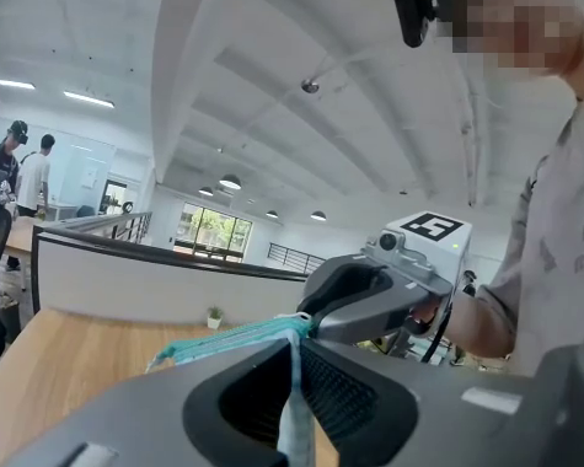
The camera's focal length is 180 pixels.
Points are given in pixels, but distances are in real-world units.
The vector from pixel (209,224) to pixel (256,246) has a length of 1.87 m.
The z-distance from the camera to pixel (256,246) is 6.88 m.
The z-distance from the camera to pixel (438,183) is 4.20 m.
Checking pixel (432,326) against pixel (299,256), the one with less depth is pixel (432,326).
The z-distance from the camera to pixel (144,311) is 0.55 m.
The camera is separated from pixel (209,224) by 6.32 m.
